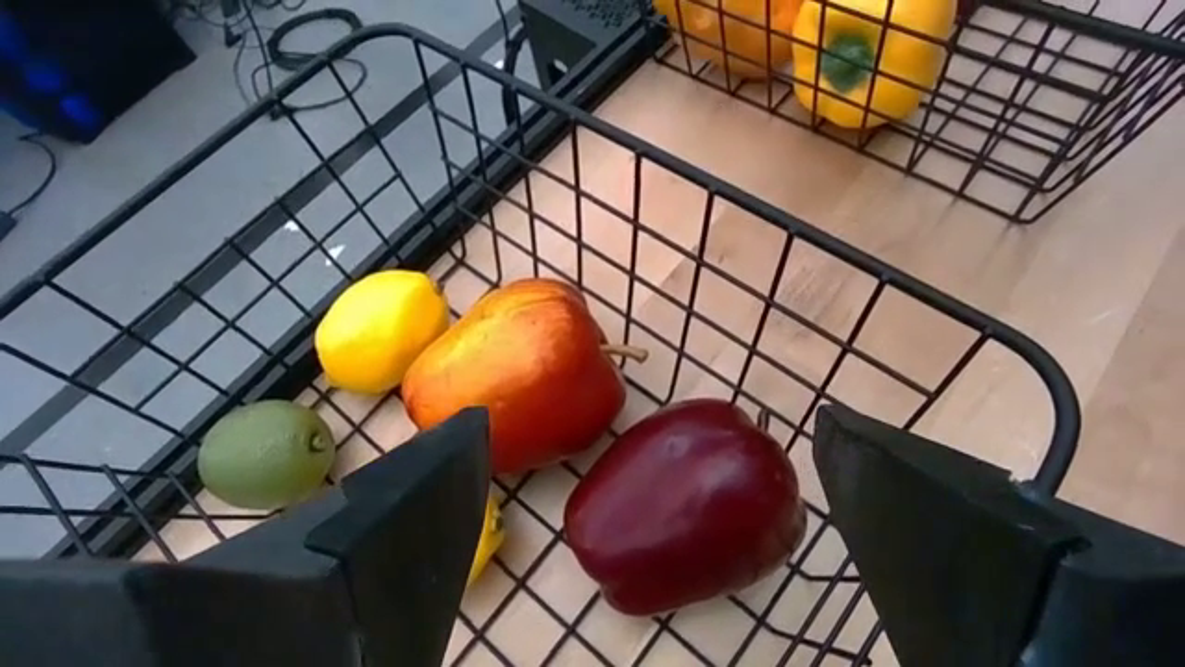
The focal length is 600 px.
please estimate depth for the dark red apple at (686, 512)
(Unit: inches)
roughly 7.7 in

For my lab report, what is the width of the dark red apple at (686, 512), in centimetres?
roughly 7.9 cm

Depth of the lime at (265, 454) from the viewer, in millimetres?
roughly 252 mm

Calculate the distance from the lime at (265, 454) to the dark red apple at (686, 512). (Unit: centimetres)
roughly 17.8 cm

